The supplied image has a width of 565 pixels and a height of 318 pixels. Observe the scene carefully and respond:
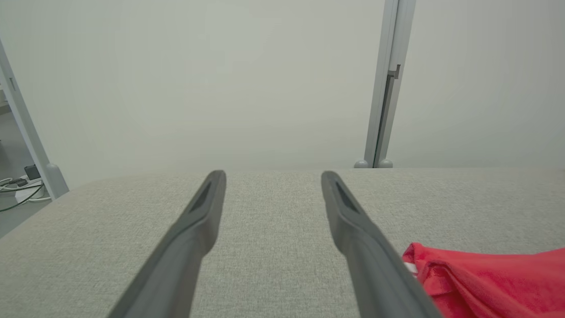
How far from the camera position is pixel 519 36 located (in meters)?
0.59

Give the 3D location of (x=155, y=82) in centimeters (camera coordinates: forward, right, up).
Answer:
(67.1, -34.6, 20.9)

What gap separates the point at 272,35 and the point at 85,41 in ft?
1.61

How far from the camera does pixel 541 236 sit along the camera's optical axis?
261 mm

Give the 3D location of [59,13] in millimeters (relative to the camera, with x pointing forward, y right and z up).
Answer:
(598, -564, 370)

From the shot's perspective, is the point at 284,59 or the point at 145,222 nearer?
the point at 145,222

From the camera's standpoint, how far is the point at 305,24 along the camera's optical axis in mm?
596

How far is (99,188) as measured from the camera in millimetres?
431

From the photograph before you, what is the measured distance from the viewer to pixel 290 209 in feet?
1.06

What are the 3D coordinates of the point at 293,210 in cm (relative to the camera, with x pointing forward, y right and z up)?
(32.4, 1.5, -6.7)

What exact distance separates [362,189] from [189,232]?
32.8 centimetres

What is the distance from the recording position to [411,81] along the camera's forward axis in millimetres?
647

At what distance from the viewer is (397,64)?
63.1 centimetres

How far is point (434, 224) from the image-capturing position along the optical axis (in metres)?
0.29

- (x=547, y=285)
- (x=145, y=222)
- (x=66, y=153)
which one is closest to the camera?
(x=547, y=285)

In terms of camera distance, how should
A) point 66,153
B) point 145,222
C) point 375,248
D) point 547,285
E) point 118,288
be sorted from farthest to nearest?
point 66,153
point 145,222
point 118,288
point 547,285
point 375,248

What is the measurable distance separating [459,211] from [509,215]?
57 millimetres

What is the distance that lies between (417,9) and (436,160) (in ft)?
1.38

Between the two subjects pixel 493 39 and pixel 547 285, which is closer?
pixel 547 285

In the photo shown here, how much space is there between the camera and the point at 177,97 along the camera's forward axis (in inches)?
27.08

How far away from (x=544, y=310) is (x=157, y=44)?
0.79 meters

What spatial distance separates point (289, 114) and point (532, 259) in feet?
1.86

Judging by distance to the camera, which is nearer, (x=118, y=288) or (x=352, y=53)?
(x=118, y=288)
